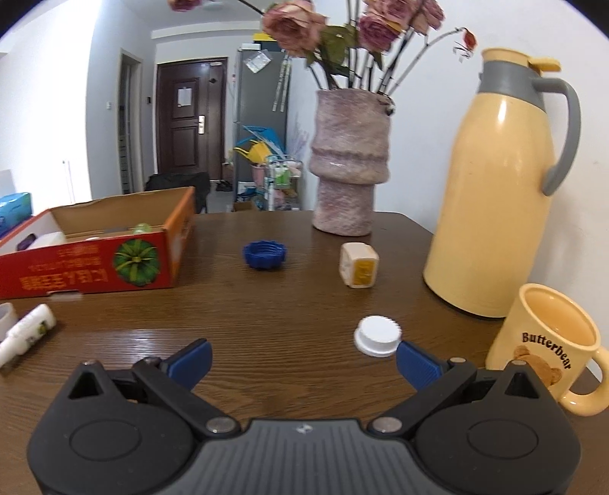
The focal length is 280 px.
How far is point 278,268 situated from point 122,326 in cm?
20.4

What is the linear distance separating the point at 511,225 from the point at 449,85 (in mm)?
474

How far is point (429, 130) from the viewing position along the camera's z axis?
0.60 meters

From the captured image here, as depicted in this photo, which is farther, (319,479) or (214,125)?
(214,125)

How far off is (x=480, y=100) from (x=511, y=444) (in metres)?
0.33

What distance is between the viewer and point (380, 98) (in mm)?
353

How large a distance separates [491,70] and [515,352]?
294 millimetres

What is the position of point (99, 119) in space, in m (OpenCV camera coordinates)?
(-2.138, -1.612, 2.017)

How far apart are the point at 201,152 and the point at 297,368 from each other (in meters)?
4.74

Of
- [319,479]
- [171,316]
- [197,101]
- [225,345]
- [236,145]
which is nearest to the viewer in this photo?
[319,479]

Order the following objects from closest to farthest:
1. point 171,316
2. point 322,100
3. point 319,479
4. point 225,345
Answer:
point 319,479
point 225,345
point 171,316
point 322,100

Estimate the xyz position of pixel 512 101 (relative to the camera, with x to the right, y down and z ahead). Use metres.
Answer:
(0.214, -0.180, 0.192)

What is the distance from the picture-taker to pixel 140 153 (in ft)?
10.76

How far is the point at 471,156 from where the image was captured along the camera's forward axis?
0.24m

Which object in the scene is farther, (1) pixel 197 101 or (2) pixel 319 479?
(1) pixel 197 101

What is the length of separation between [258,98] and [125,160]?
1.99 meters

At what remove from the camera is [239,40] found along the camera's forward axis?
10.635ft

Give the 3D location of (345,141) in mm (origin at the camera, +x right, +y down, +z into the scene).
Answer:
(59, -199, 388)

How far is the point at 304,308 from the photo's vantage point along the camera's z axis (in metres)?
0.29

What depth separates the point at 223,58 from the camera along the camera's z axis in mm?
3390

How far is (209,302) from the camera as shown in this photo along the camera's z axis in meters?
0.29

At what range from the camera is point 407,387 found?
205 mm

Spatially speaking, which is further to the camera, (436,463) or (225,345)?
(225,345)
